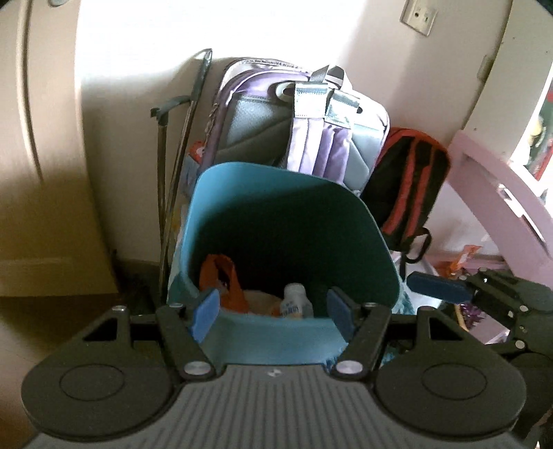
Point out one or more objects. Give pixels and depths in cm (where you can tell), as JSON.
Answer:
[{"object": "small white bottle", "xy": [295, 302]}, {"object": "teal bin", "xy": [242, 193], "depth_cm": 36.3}, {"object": "orange bag", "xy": [224, 283], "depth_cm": 40.2}]

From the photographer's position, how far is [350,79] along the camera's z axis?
1.626 ft

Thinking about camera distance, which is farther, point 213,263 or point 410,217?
point 410,217

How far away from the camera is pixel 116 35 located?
34.6 centimetres

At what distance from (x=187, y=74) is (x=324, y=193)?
386mm

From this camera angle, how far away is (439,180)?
600 mm

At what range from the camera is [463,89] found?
1.604ft

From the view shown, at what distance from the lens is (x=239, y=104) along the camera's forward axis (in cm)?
33.1

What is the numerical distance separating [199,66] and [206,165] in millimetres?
236

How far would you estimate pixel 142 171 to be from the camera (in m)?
0.598

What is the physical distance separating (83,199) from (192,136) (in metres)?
0.326

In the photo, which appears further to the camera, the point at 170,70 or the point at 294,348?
the point at 170,70

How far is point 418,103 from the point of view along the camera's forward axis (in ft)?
1.741

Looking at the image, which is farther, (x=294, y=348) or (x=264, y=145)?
(x=264, y=145)

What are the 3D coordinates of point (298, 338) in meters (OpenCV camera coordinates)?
(0.018, 0.089, 0.192)

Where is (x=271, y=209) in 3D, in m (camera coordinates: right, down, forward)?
(-0.006, -0.026, 0.390)

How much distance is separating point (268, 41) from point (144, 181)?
1.523ft

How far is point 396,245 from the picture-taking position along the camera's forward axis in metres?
0.688
